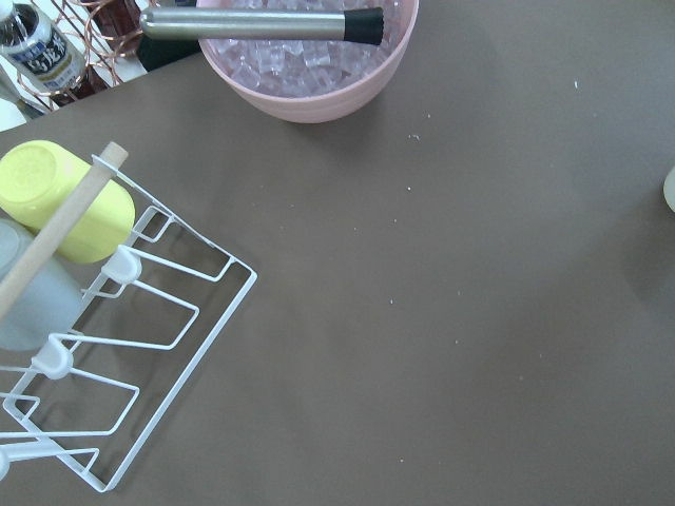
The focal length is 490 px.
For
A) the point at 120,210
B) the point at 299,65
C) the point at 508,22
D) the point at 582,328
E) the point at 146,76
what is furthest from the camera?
the point at 146,76

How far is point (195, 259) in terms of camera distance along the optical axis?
47.9 cm

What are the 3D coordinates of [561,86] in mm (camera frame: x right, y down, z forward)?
(222, -168, 486)

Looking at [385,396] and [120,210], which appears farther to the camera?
[385,396]

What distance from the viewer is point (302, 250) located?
47.0 cm

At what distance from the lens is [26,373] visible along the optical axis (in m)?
0.46

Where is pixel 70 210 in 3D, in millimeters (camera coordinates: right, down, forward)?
(-174, -30, 318)

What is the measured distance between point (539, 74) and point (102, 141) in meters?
0.46

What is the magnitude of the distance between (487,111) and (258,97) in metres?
0.23

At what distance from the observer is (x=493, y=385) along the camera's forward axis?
1.368ft

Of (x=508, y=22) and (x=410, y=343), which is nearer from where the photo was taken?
(x=410, y=343)

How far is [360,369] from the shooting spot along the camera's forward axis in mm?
434

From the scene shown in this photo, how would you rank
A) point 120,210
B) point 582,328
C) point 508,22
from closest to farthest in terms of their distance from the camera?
point 120,210, point 582,328, point 508,22

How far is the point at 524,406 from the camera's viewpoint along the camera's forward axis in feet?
1.34

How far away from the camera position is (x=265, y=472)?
419 mm

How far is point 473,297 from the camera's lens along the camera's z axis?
440 millimetres

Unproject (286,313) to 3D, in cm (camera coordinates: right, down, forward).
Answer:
(-4.8, 5.4, 45.5)

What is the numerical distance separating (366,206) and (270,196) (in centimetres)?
9.7

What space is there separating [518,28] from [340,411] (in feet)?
1.39

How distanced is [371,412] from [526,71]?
14.48 inches

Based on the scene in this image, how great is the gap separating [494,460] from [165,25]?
0.45m

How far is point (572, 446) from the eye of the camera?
398 millimetres

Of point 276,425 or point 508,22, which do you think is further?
point 508,22
